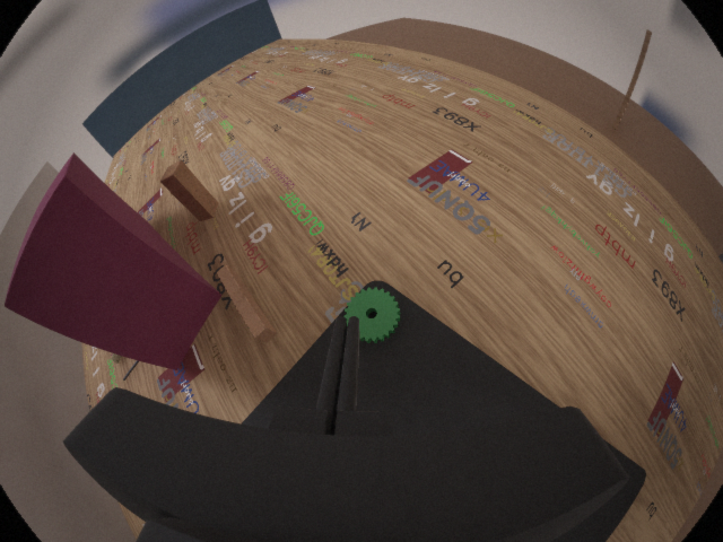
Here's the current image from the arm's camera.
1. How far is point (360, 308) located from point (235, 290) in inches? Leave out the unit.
4.2
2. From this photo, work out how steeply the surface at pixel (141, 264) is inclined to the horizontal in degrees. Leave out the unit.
90
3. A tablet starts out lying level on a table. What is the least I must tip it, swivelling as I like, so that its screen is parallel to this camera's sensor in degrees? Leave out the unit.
28
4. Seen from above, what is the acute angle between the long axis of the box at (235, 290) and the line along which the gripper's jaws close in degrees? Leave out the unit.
47
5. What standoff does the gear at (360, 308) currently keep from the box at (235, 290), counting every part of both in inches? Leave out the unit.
2.3
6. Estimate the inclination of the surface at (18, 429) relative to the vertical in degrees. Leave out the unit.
0
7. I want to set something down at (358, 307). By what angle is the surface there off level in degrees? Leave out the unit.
0
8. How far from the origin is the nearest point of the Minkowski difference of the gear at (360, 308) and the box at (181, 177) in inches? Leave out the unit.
8.2
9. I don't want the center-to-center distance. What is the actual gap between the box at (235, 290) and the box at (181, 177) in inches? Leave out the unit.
3.9
